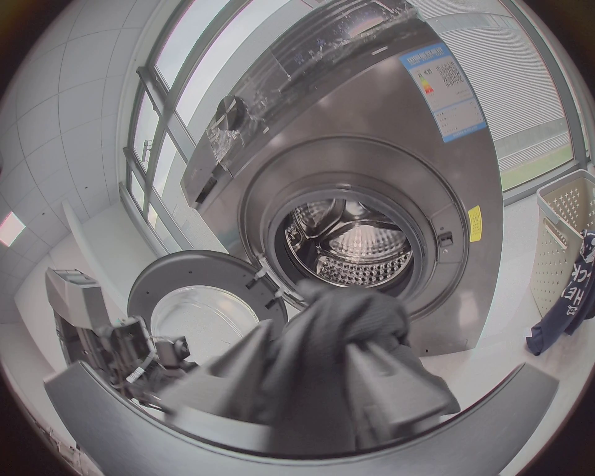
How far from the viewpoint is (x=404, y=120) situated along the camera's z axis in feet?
0.446

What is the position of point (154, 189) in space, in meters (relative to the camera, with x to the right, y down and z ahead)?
(-2.279, -0.773, 1.970)

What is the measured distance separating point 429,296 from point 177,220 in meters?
2.898

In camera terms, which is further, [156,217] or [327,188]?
[156,217]

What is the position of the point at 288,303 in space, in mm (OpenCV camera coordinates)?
(-28, 198, 468)

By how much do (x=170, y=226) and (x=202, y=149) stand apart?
2.709 meters

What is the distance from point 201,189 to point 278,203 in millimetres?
199

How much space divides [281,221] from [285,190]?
81 millimetres

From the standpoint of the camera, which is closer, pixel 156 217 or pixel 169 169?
pixel 169 169

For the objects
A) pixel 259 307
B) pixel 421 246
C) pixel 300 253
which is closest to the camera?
pixel 421 246

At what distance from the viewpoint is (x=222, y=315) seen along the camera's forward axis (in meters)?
0.316

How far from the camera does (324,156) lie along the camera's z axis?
20.8 cm

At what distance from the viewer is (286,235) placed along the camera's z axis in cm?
42.5

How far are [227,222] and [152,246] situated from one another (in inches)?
155.79

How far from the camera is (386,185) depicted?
19.7cm

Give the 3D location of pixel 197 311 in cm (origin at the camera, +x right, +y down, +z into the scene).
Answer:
(-22.9, 16.8, 31.0)

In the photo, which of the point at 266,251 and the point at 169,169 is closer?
the point at 266,251

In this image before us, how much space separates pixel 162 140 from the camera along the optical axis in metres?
1.337

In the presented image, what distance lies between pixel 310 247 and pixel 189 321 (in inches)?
18.66

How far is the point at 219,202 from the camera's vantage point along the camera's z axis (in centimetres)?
34.5

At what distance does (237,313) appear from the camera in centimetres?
35.0

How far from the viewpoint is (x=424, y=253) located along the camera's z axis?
0.704ft

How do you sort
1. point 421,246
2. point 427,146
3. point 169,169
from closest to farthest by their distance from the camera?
point 427,146 < point 421,246 < point 169,169
